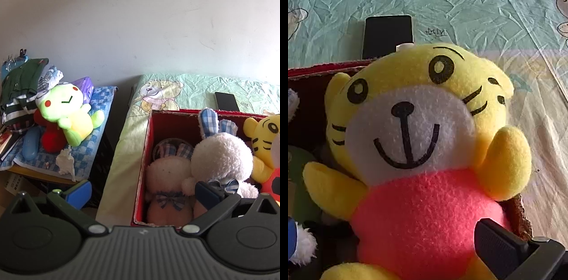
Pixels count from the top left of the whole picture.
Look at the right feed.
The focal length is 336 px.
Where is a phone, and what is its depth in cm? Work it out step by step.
Location: (387, 34)
Endpoints: (363, 38), (413, 35)
Apparent size = sqrt((413 - 363)^2 + (38 - 35)^2) = 50 px
Actual size ≈ 7.3 cm
Depth = focal length * actual size / apparent size = 336 * 7.3 / 50 = 49.1 cm
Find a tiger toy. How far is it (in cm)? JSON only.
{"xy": [423, 170], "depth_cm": 18.1}
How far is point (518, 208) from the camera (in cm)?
18.3
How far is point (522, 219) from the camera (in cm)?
17.8
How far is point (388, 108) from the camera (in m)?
0.188
